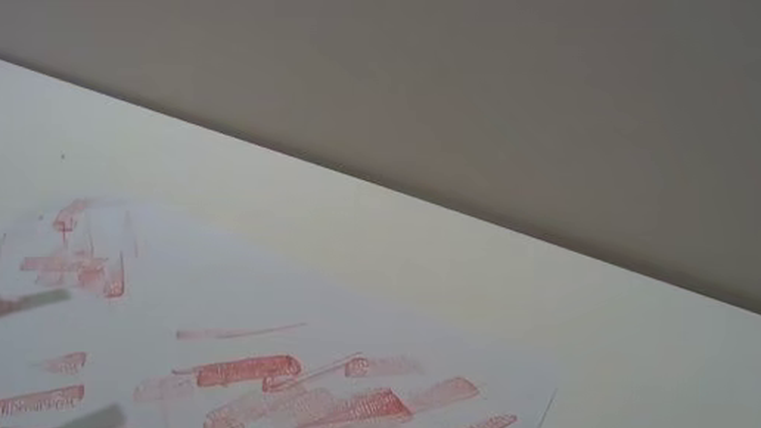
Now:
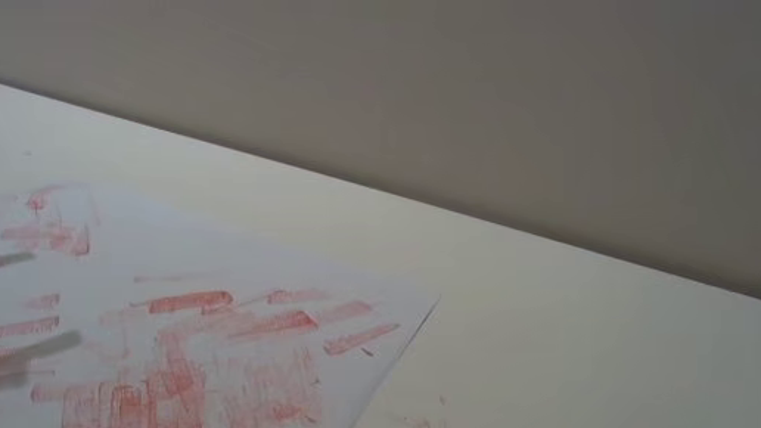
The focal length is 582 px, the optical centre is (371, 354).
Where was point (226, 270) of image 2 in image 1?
[292, 326]
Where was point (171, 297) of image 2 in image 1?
[225, 363]
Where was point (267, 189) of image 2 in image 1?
[339, 214]
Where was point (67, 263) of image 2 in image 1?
[97, 308]
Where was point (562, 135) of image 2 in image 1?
[722, 167]
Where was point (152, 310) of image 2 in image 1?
[201, 382]
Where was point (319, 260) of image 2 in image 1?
[407, 316]
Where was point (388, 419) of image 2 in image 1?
out of view
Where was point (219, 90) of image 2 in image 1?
[283, 89]
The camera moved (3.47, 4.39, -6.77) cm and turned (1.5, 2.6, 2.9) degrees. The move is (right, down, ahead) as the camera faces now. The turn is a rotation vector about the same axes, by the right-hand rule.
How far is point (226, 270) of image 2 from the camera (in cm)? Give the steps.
Same point in image 1: (292, 326)
Lens distortion: small
Corrected for the turn = (292, 326) rotated by (-1.5, -2.6, -2.9) degrees = (264, 346)
Disparity in y = 346 - 270 = 76 px
Pixels from centre = 346 - 354 = -8 px
Depth = (focal length · move down - pixels from centre · move ahead) / disparity = (582 · 4.39 - (-8) · (-6.77)) / 76 = (2554.98 - 54.16) / 76 = 2500.82 / 76 = 32.9 cm
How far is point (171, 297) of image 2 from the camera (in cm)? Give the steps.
Same point in image 1: (225, 363)
Lens distortion: small
Corrected for the turn = (225, 363) rotated by (-1.5, -2.6, -2.9) degrees = (197, 387)
Disparity in y = 387 - 297 = 90 px
Pixels from centre = 387 - 354 = 33 px
Depth = (focal length · move down - pixels from centre · move ahead) / disparity = (582 · 4.39 - 33 · (-6.77)) / 90 = (2554.98 - (-223.41)) / 90 = 2778.39 / 90 = 30.9 cm
